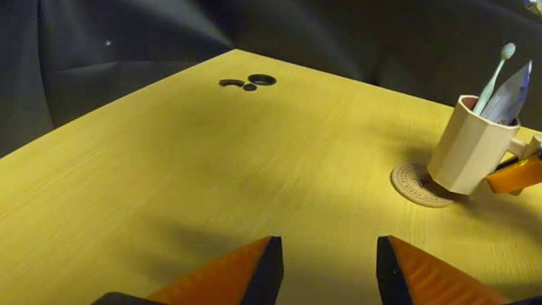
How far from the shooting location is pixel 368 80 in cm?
60.5

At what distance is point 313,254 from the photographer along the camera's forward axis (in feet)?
0.852

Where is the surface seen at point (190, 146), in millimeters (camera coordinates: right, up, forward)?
(-98, 6, 372)

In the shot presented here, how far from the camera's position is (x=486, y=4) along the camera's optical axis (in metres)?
0.393

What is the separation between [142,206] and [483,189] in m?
0.407

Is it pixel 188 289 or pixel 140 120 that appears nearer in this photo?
pixel 188 289

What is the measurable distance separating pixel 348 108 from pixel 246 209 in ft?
0.996

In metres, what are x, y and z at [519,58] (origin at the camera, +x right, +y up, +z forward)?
(0.463, 0.187, 0.430)

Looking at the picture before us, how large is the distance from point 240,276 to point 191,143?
0.275 m

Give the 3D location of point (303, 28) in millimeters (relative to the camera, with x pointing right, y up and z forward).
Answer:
(58, 280, 579)

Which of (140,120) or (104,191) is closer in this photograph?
(104,191)

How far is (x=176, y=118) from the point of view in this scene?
41.8 cm

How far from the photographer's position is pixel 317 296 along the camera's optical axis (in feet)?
0.729

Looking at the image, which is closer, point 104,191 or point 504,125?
point 504,125

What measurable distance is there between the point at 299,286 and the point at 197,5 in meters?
0.627

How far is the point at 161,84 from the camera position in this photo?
499 mm

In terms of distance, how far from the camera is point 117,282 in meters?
0.207

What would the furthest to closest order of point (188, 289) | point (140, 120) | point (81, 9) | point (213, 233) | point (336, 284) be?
point (81, 9)
point (140, 120)
point (213, 233)
point (336, 284)
point (188, 289)

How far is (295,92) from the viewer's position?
53.8 centimetres

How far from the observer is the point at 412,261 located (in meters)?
0.123

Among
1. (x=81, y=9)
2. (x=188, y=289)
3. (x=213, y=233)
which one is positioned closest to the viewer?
(x=188, y=289)

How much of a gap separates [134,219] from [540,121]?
74.3 centimetres

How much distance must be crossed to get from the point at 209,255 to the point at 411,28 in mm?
526
